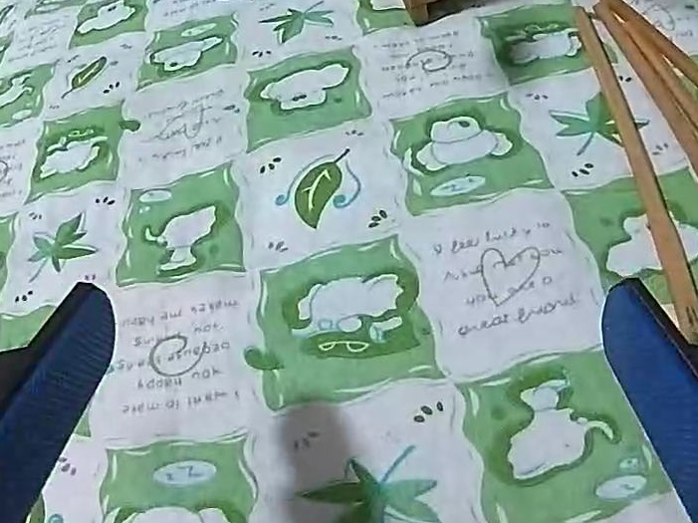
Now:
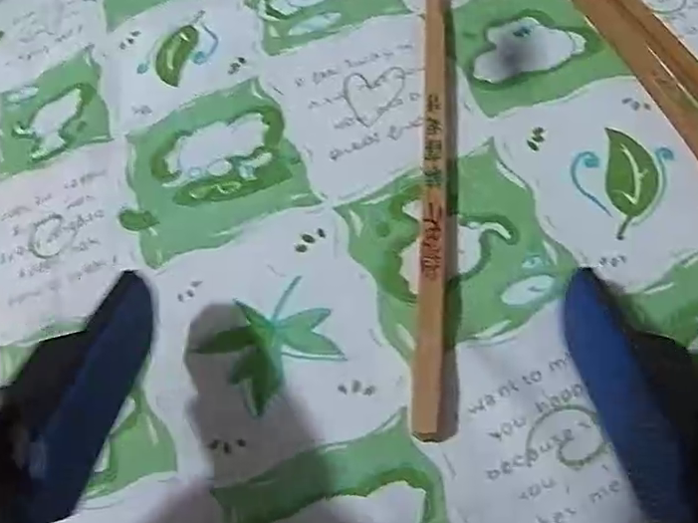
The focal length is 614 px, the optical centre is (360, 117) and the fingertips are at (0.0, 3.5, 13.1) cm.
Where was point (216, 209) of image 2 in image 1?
[342, 365]
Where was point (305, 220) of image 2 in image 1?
[426, 392]
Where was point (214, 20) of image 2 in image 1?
[359, 162]
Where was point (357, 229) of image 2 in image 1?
[474, 409]
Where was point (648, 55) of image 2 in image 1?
out of view
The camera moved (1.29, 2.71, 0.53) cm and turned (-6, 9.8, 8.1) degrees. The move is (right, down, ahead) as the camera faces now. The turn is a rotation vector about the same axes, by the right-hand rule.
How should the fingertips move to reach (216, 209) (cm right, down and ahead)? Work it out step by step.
Match in image 1: (342, 365)
Lens distortion: too large to triangulate
Depth by eye: about 14.6 cm
Right of the camera = (x - centre x) * depth / focal length = (216 - 360) * 14.6 / 614 = -3.4 cm
Down from the camera = (y - centre y) * depth / focal length = (209 - 117) * 14.6 / 614 = 2.2 cm
Offset = (right, down, depth) - fingertips = (-3.4, 2.2, 14.6) - (0.0, 3.5, 13.1) = (-3.4, -1.3, 1.5) cm
If I closed now, would that point be between the fingertips? no
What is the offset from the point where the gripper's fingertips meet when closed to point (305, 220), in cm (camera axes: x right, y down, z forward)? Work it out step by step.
Match in image 1: (426, 392)
Lens distortion: too large to triangulate
Depth by eye: about 14.2 cm
Right of the camera = (x - centre x) * depth / focal length = (305 - 360) * 14.2 / 614 = -1.3 cm
Down from the camera = (y - centre y) * depth / focal length = (220 - 117) * 14.2 / 614 = 2.4 cm
Offset = (right, down, depth) - fingertips = (-1.3, 2.4, 14.2) - (0.0, 3.5, 13.1) = (-1.3, -1.1, 1.1) cm
If I closed now, would that point be between the fingertips? maybe
